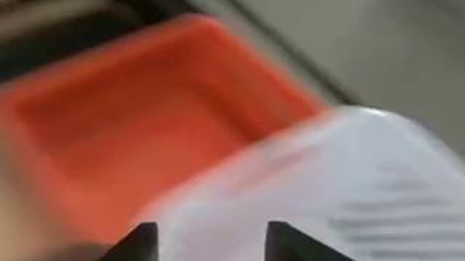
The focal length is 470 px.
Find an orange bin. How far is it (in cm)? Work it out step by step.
Pixel: (131, 115)
Edge pixels: (109, 43), (193, 174)
Size in the image = √((193 - 109)² + (174 - 43)²) = 156 px
True size ≈ 9.3 cm
Depth = focal length · true size / size in the image = 470 · 9.3 / 156 = 28.0 cm
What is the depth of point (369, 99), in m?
1.684
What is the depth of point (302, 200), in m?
0.220
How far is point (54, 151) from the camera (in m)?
0.266
